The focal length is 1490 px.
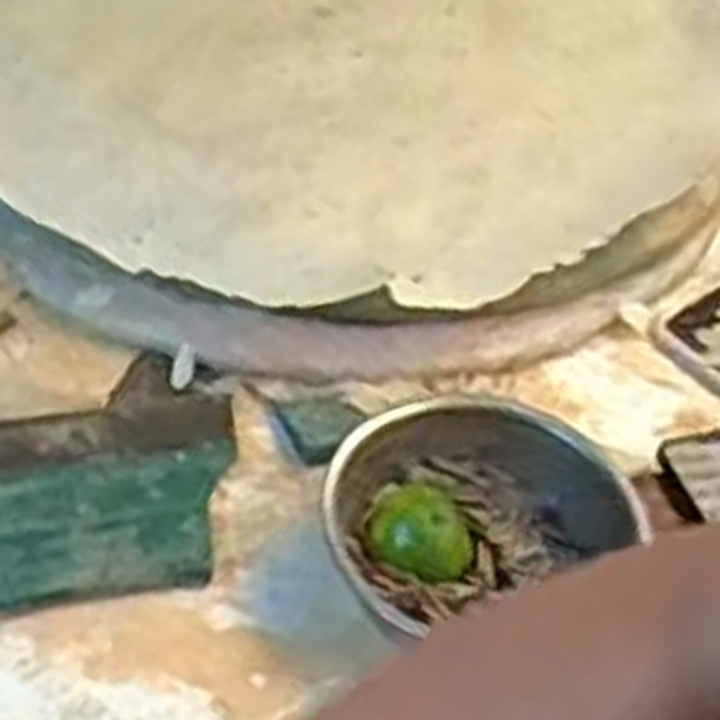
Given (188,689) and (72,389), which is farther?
(72,389)

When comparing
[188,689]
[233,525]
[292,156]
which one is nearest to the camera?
[188,689]

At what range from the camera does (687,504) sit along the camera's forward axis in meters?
0.866

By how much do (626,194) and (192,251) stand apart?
295 mm

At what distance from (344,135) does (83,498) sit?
1.030 feet

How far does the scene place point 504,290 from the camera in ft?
2.976

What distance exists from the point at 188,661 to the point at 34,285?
0.275m

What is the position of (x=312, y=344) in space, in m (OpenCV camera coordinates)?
(-0.029, -0.010, 0.893)

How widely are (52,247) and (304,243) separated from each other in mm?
161

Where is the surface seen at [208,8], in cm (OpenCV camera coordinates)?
(-10.9, -25.2, 105.6)

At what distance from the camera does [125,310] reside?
2.968 ft

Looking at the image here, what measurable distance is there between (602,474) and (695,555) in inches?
18.42

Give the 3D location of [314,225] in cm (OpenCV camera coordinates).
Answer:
(-2.8, -8.4, 92.8)

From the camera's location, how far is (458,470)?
0.851 meters

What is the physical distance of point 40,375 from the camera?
0.881 meters

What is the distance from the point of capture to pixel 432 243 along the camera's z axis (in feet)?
3.024

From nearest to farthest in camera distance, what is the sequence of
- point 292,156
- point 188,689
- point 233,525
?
point 188,689, point 233,525, point 292,156

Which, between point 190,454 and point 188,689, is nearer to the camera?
point 188,689

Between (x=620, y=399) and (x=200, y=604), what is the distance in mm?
303

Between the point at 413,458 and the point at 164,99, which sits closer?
the point at 413,458

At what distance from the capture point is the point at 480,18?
43.15 inches

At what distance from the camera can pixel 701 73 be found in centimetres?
109.7

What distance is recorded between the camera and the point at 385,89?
3.361 feet
